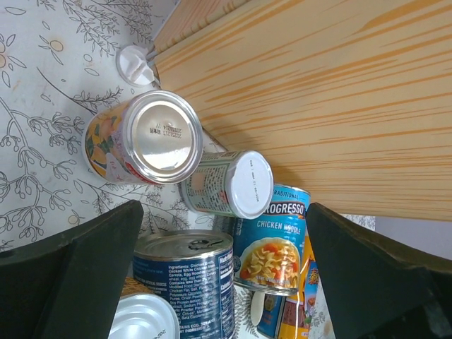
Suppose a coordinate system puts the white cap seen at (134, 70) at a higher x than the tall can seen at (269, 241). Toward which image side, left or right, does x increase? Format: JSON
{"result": "left"}
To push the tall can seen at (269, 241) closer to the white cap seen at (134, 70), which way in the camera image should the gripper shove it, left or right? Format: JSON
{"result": "left"}
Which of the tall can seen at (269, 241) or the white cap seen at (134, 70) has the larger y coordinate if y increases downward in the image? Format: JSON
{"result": "the tall can"}
